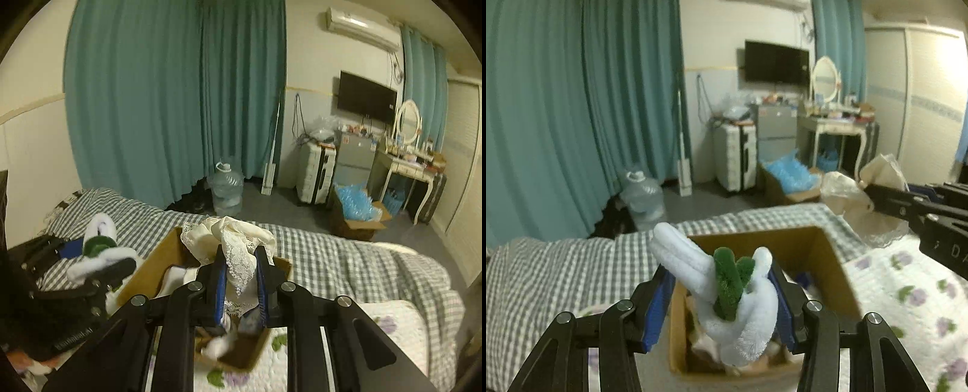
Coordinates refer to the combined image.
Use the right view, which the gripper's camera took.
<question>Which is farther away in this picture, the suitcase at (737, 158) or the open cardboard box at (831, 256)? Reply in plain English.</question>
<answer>Between the open cardboard box at (831, 256) and the suitcase at (737, 158), the one that lies farther from the camera is the suitcase.</answer>
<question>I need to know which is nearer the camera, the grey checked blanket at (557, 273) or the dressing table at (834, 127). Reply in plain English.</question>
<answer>Weighing the grey checked blanket at (557, 273) against the dressing table at (834, 127) for camera distance, the nearer is the grey checked blanket.</answer>
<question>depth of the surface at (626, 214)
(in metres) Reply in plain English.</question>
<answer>From the viewpoint of this photo, the surface at (626, 214) is 1.641 metres away.</answer>
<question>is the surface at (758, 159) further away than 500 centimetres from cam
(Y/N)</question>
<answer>N</answer>
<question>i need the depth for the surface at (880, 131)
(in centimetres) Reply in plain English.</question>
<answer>The camera is separated from the surface at (880, 131) by 210.3 centimetres.</answer>
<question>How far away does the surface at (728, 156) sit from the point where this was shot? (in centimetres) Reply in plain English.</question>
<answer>The camera is separated from the surface at (728, 156) by 173.9 centimetres.</answer>
